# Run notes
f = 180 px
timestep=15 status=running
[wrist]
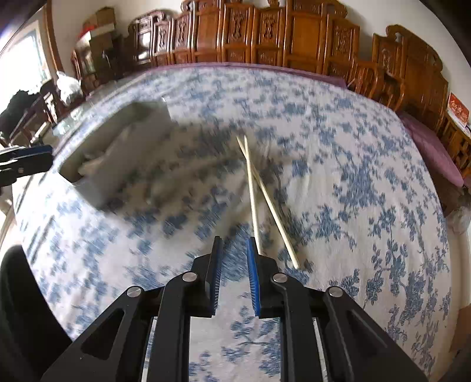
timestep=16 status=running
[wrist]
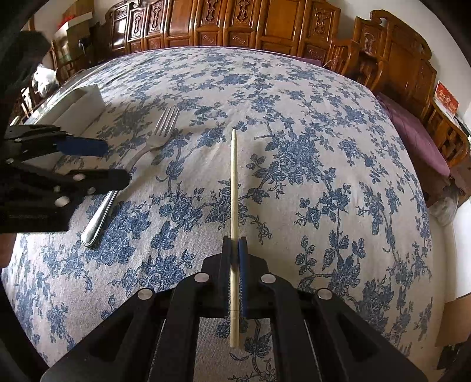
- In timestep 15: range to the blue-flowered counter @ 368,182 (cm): 21.2
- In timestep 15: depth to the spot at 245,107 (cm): 33.7
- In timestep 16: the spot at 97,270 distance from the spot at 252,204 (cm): 14.5
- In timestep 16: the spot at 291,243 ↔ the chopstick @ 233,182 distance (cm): 6.7
